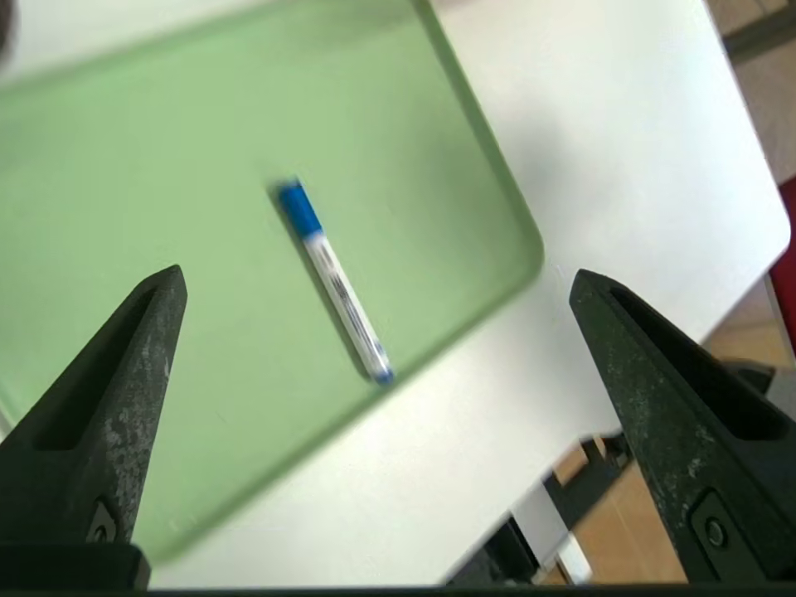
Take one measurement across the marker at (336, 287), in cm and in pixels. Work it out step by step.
Actual size ~ 14.6 cm
Opposite edges: (284, 182), (384, 383)
Size in the image = sqrt((384 - 284)**2 + (383 - 182)**2) = 225 px
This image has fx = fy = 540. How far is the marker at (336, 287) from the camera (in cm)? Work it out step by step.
Depth = focal length * actual size / size in the image = 540 * 14.6 / 225 = 35.0 cm
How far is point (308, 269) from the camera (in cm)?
35.4
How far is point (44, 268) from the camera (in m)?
0.287
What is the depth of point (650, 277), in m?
0.509
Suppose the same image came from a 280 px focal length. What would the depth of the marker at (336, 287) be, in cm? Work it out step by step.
Depth = focal length * actual size / size in the image = 280 * 14.6 / 225 = 18.2 cm
